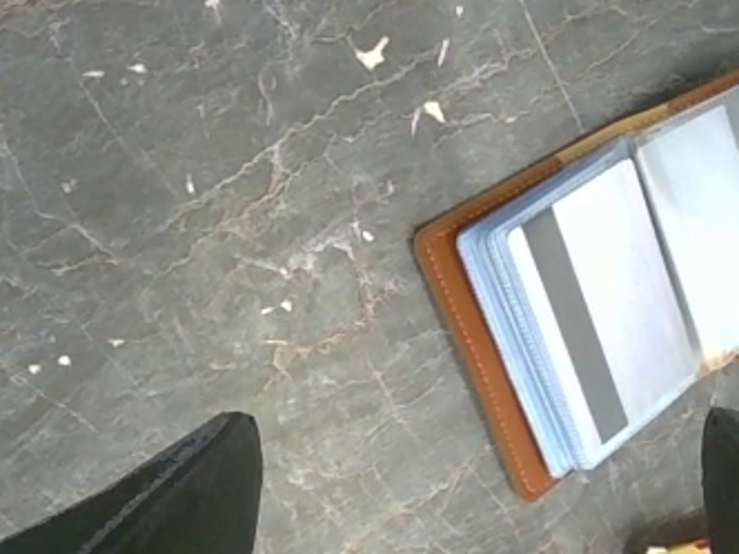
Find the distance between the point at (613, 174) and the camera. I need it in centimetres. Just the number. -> 30.1
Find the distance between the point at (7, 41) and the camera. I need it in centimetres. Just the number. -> 24.3
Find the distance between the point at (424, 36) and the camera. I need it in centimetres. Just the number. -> 28.4
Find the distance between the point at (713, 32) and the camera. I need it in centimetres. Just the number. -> 32.5
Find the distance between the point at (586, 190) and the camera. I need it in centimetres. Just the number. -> 29.8
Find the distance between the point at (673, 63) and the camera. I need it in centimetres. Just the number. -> 32.1
